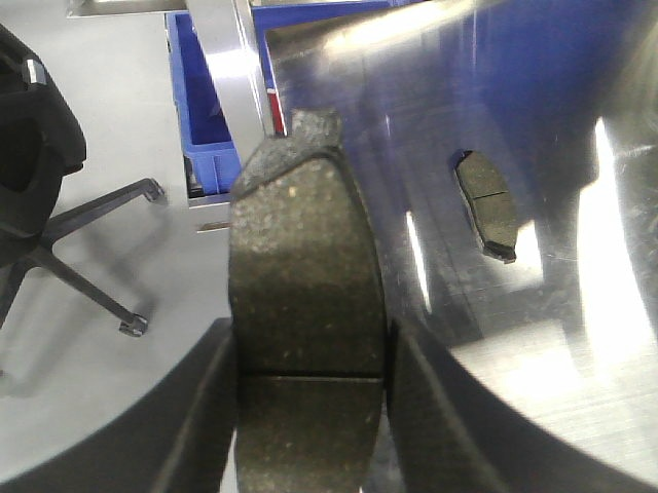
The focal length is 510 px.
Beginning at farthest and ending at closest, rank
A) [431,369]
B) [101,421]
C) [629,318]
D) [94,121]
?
[94,121]
[101,421]
[629,318]
[431,369]

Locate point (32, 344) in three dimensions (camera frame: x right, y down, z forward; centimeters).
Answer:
(-68.6, 29.2, 125.0)

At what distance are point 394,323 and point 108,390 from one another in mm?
1238

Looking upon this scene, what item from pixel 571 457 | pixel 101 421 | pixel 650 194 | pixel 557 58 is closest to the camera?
pixel 571 457

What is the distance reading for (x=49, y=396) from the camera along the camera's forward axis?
118.6 centimetres

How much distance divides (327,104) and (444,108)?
0.116 metres

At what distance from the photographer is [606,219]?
1.390ft

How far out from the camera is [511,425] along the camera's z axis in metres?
0.073

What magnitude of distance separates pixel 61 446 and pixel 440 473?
1253 millimetres

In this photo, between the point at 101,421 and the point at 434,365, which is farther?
the point at 101,421

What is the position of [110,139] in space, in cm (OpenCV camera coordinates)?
(-61.7, -26.2, 155.0)

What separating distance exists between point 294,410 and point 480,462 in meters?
0.055

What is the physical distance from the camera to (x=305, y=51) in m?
0.548

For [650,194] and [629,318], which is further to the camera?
[650,194]

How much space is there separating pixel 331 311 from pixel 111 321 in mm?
1291

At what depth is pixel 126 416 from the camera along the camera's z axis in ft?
0.256

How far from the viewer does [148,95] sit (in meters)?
1.615

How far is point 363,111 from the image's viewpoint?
50.0cm

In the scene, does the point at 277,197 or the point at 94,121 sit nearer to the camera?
the point at 277,197

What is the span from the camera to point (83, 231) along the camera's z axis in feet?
4.604

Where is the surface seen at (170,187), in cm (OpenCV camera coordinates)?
(-41.2, -10.8, 145.8)

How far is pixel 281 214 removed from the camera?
0.104 m

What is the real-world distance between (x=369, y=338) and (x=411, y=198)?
14.10 inches
